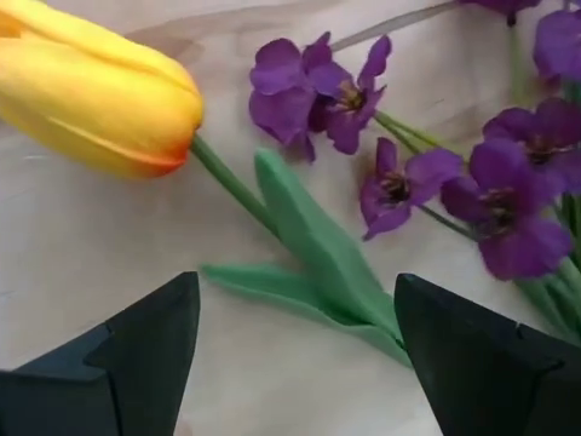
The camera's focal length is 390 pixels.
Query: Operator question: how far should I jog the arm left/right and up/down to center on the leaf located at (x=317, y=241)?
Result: right: 0.2 in, up: 0.4 in
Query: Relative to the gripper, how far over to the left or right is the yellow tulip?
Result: left: 1.7 in
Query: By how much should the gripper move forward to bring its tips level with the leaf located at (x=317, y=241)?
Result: 0.5 in
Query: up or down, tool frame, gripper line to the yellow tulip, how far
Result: up: 2.1 in
